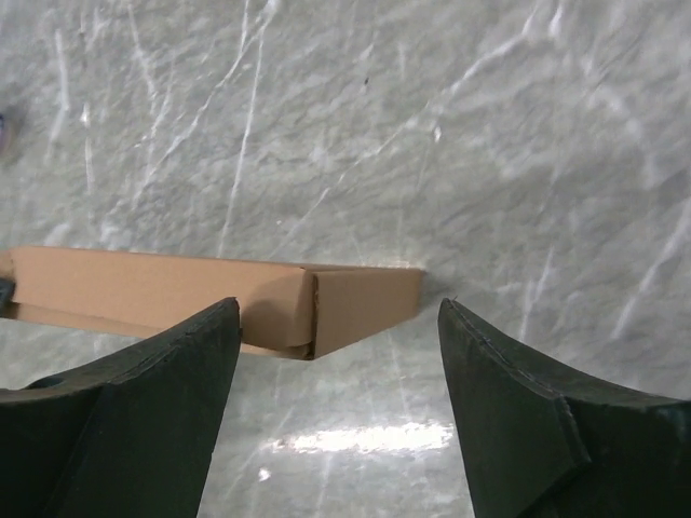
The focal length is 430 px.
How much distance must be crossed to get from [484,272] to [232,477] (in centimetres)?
23.5

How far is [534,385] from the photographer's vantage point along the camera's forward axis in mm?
76

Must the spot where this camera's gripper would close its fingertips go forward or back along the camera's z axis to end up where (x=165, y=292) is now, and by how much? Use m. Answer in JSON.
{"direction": "forward", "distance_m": 0.020}

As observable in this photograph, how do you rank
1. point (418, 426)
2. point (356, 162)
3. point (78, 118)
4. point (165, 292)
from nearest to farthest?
1. point (165, 292)
2. point (418, 426)
3. point (356, 162)
4. point (78, 118)

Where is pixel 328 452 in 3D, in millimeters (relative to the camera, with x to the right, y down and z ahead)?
(-17, 131, 282)

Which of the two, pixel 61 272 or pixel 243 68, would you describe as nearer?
pixel 61 272

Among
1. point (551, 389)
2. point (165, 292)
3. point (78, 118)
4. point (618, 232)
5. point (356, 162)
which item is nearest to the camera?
point (551, 389)

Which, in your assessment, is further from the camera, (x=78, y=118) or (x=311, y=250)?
(x=78, y=118)

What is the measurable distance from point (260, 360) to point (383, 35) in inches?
9.79

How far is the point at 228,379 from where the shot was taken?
13.4 centimetres

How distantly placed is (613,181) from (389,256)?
0.441 ft

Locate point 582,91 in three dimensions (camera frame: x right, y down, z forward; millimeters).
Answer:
(131, -95, 240)

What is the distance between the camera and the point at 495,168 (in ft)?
0.84

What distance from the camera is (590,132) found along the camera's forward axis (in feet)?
0.78

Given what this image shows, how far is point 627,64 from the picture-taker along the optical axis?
232mm

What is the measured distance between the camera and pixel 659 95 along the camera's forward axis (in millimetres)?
225

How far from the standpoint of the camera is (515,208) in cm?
24.9

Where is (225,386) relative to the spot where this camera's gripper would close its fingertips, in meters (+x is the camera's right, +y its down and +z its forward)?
(-0.035, 0.022, -0.018)

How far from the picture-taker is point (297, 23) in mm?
328

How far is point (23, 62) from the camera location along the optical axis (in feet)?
1.59

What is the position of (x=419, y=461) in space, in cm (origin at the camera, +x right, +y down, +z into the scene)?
(4.0, 12.4, 25.7)

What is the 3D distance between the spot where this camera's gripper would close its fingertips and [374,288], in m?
0.05

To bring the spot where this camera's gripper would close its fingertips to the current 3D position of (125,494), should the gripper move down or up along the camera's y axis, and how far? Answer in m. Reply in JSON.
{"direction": "down", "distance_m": 0.026}

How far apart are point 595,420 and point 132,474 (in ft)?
0.26

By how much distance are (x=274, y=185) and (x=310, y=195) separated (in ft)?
0.11

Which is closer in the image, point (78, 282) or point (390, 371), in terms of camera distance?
point (78, 282)

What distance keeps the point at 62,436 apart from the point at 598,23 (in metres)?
0.30
